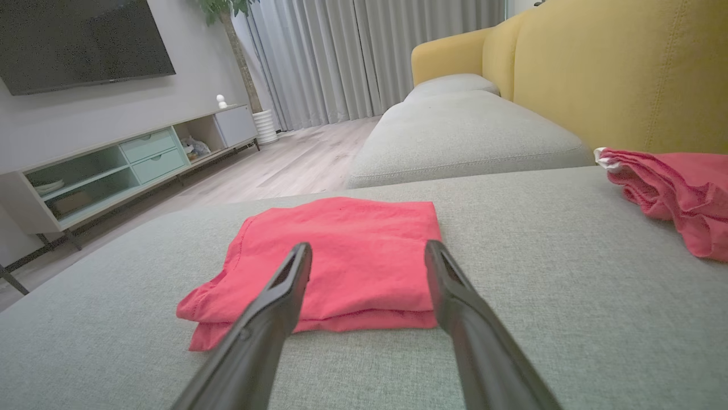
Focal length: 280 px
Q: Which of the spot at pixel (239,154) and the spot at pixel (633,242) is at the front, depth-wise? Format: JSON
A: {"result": "spot at pixel (633,242)"}
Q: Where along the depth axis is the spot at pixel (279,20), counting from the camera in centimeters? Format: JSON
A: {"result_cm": 332}
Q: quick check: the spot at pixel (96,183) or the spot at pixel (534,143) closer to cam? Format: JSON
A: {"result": "spot at pixel (534,143)"}
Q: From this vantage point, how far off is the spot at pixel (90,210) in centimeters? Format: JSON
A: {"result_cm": 160}
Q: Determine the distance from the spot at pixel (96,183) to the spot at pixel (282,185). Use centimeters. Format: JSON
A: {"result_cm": 117}
